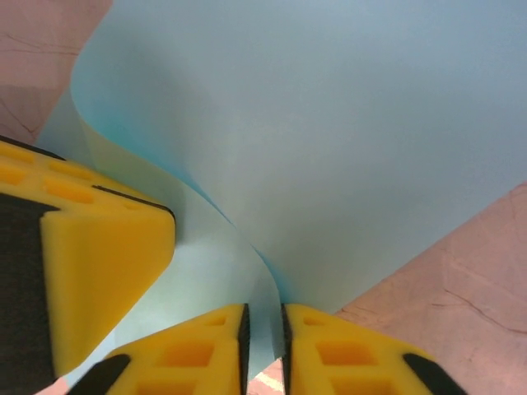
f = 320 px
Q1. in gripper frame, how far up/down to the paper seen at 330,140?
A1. up 0.051 m

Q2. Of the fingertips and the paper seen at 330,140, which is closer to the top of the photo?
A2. the paper seen at 330,140

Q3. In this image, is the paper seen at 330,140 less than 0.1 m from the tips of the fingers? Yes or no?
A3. yes

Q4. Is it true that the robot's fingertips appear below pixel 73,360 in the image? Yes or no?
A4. no

